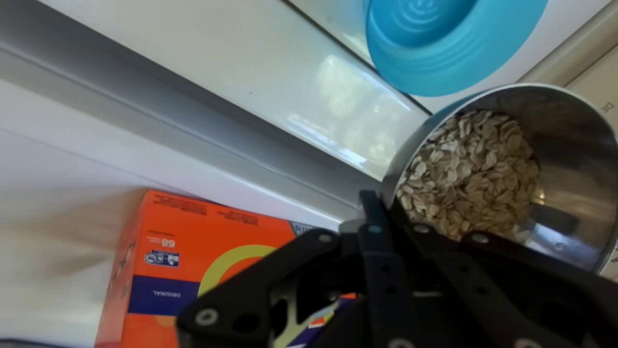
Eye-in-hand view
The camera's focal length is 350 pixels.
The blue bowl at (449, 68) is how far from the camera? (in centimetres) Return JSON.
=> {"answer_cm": 26.7}
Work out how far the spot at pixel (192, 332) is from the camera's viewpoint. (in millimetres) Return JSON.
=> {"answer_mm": 80}
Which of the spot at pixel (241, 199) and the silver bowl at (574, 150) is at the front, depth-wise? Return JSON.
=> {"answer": "silver bowl at (574, 150)"}
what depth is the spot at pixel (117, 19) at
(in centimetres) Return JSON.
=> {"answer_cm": 22.1}
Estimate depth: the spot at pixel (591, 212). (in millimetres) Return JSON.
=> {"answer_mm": 173}
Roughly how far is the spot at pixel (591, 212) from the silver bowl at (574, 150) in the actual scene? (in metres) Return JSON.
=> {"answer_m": 0.032}
